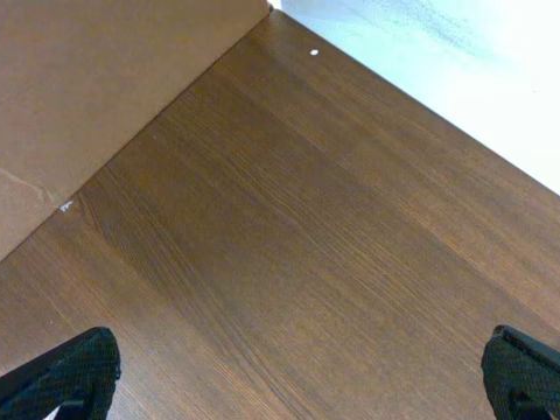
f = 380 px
- How much should the end effector move right or left, up or down, and forward or back to get to the brown cardboard sheet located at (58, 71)?
a: right 26 cm, then up 3 cm, then forward 34 cm
b: left 26 cm, then up 3 cm, then forward 34 cm
c: right 26 cm, then down 3 cm, then forward 34 cm
d: left 26 cm, then down 3 cm, then forward 34 cm
- b
